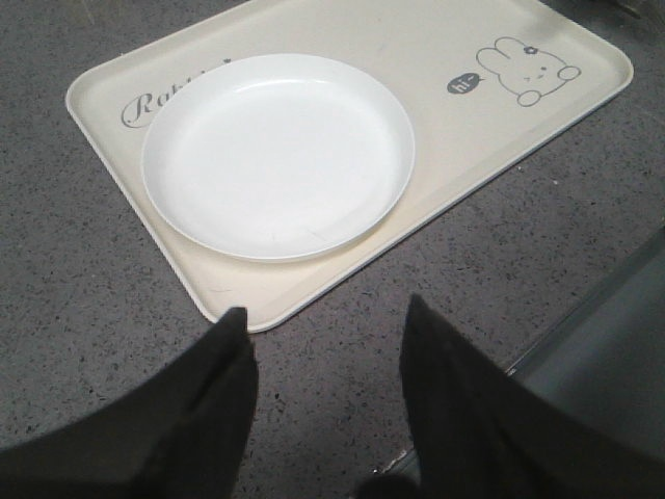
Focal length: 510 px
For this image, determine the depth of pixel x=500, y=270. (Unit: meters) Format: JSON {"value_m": 0.314}
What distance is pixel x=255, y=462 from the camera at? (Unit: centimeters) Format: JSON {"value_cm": 25.7}
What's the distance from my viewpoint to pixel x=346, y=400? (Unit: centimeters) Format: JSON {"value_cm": 27.2}
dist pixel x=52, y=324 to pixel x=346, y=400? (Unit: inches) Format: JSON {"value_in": 7.0}
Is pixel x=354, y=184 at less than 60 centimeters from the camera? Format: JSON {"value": true}
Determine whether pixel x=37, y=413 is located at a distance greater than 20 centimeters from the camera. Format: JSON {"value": true}
